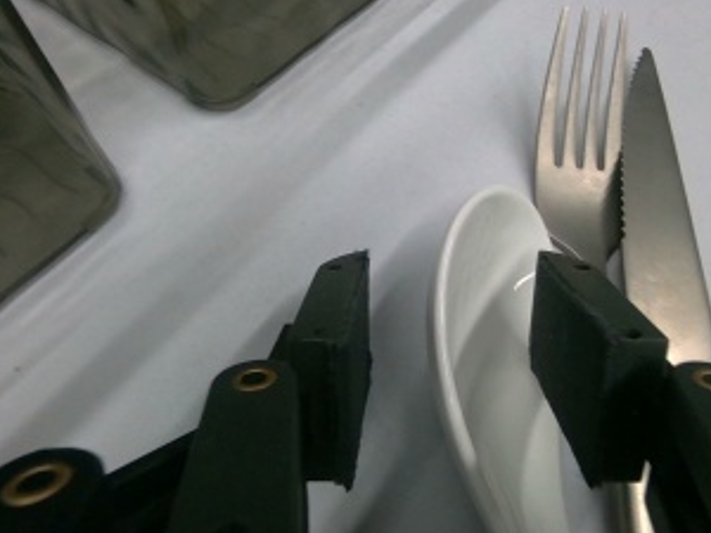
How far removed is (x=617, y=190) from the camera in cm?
12.5

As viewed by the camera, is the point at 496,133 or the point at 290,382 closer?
the point at 290,382

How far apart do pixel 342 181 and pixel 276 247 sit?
2.5cm

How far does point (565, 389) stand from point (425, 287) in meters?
0.049

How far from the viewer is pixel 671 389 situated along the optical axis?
0.060 metres

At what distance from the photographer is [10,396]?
4.24 inches

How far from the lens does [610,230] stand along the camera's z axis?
0.120 m

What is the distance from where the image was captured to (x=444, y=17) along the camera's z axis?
0.161 m

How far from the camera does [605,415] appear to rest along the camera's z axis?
64mm

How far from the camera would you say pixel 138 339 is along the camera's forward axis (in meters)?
0.113

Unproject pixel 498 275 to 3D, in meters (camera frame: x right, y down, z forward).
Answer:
(0.027, 0.002, 0.095)

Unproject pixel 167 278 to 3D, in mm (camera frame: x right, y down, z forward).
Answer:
(-42, 3, 119)

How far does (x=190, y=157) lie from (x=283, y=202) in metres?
0.027

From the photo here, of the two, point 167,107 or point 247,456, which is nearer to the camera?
point 247,456

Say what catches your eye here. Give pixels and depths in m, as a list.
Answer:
- white spoon (484, 370): 0.088 m
- fork (581, 131): 0.134 m
- knife (657, 216): 0.120 m

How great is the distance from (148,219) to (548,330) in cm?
9.5

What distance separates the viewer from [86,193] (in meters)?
0.116

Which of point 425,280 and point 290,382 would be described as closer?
point 290,382
